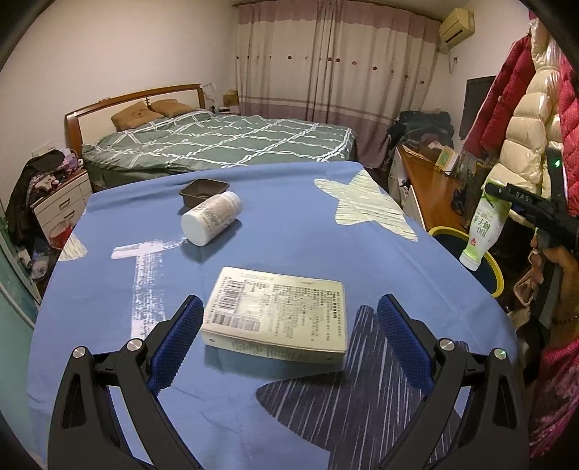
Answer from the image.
the point at (333,81) range from camera:
2356 mm
flat cream box position in the image:
(278,315)
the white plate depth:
can't see any white plate
less depth (the point at (339,90) vs the point at (115,274)):
the point at (115,274)
small dark tray visible:
yes
